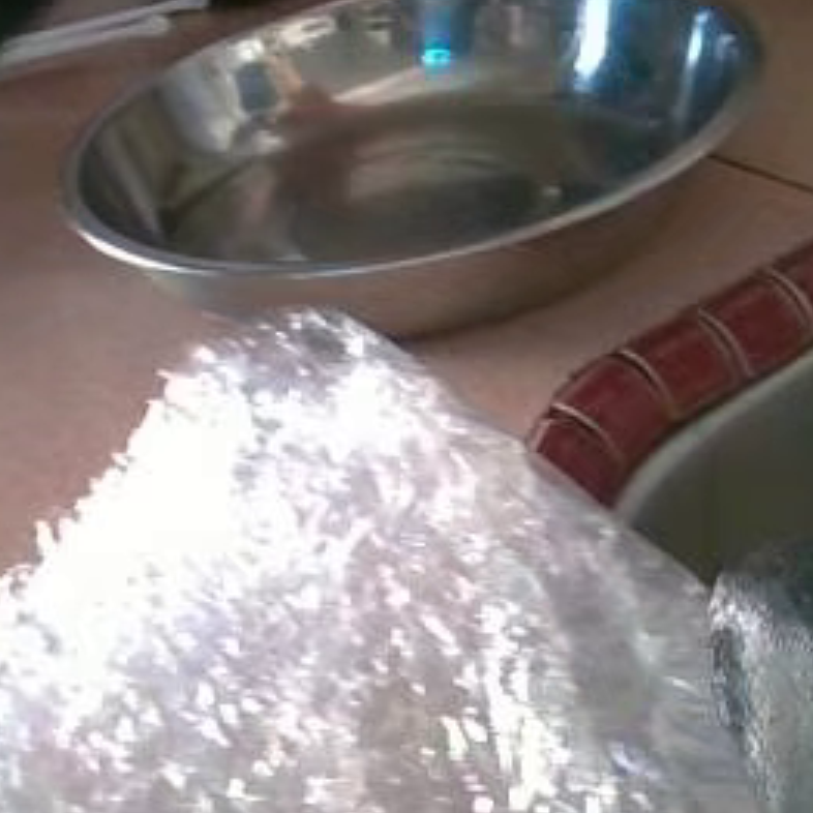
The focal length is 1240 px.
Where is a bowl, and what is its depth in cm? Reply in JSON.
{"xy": [442, 150], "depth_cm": 33.7}
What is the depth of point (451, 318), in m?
0.259
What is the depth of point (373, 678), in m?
0.164
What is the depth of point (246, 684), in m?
0.172
